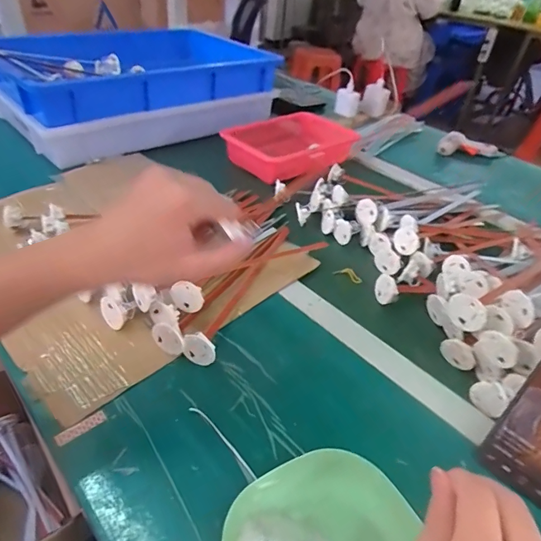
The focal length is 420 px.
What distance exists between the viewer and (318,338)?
1.540 ft

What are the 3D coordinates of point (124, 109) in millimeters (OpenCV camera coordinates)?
(-271, -298, 773)

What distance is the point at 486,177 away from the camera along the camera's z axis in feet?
3.009

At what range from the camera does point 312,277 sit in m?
0.587

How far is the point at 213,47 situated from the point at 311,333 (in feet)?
3.086

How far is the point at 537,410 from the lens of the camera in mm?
362

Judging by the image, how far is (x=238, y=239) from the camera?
0.341 meters

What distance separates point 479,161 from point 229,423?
87.0cm

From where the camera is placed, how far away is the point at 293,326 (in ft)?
1.586

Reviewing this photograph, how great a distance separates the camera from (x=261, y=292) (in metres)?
0.529

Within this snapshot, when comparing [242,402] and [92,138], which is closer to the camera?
[242,402]

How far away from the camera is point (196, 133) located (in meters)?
0.862

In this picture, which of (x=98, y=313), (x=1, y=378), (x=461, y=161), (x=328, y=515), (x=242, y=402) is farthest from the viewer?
(x=461, y=161)

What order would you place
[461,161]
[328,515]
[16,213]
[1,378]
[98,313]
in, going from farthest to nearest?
[461,161] → [1,378] → [16,213] → [98,313] → [328,515]

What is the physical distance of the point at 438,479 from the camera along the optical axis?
0.257 metres

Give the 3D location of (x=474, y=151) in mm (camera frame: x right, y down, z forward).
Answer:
(457, -267, 963)

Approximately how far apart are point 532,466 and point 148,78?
2.467 ft

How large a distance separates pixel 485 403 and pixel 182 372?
1.030 feet

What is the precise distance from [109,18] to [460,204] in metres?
1.096

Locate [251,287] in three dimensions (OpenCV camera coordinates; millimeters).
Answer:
(-24, 22, 528)

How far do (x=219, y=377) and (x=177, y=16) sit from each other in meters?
1.145

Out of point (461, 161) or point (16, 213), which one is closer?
point (16, 213)

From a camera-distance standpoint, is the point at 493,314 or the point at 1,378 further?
the point at 1,378
